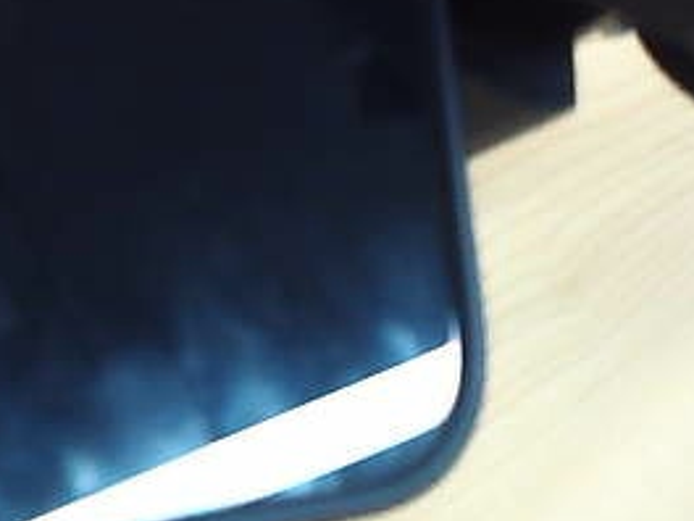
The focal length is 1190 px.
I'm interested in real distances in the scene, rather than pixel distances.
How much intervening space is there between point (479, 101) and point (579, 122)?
0.28 meters

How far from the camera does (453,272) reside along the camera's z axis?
100 mm

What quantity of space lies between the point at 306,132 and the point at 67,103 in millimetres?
19

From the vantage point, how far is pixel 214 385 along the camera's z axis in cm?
8.6

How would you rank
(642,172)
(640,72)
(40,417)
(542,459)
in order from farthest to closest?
(640,72) > (642,172) > (542,459) > (40,417)

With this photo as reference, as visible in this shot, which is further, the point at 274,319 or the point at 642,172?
the point at 642,172

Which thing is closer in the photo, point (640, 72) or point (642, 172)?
point (642, 172)

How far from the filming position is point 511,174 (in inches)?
14.08

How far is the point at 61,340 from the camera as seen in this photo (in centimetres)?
8.0

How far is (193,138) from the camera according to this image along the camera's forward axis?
0.09 meters

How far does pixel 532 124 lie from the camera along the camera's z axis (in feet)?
0.46

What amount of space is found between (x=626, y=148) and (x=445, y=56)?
328mm

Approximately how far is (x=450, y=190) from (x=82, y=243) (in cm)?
3.3

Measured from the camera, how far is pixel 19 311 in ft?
0.26

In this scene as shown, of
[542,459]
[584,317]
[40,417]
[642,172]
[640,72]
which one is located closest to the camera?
[40,417]

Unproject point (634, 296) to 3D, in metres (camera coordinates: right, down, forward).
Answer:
(0.085, 0.011, 0.370)

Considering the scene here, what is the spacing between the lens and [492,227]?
336 mm

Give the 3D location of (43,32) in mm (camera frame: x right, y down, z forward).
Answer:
(-21, -16, 84)

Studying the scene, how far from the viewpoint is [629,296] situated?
368 mm

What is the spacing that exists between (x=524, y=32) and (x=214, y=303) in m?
0.06

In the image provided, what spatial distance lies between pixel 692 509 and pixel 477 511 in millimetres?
90

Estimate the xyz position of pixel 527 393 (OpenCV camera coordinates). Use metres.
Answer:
(0.045, 0.034, 0.307)
